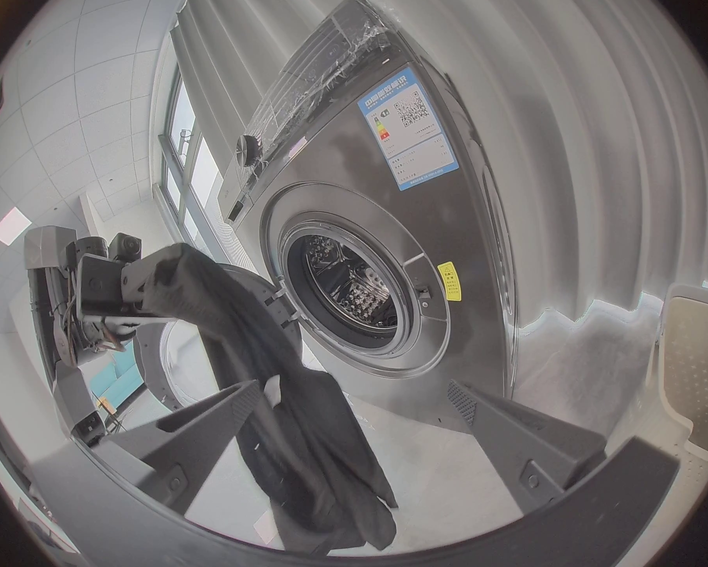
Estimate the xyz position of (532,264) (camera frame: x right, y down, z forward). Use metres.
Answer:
(0.545, -0.057, 0.495)

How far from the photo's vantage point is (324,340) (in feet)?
1.87

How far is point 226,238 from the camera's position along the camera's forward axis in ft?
7.33

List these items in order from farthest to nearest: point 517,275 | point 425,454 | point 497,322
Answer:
point 517,275
point 425,454
point 497,322

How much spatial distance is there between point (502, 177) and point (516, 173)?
0.174 ft

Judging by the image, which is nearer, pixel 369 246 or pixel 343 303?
pixel 369 246

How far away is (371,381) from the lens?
0.53m

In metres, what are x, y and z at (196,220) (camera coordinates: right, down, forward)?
(-2.061, -0.821, 2.177)

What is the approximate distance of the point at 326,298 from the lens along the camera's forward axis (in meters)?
0.57

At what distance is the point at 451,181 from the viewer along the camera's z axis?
0.17 meters

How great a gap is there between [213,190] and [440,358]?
101.00 inches

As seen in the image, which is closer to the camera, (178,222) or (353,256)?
(353,256)

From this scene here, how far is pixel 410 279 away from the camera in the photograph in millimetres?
276

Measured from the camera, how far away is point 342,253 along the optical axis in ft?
2.32

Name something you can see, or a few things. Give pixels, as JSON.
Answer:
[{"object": "garment", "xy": [290, 418]}]

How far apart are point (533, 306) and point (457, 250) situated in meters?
0.61

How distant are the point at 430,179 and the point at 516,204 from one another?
45.9 centimetres

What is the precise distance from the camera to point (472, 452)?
1.212 ft
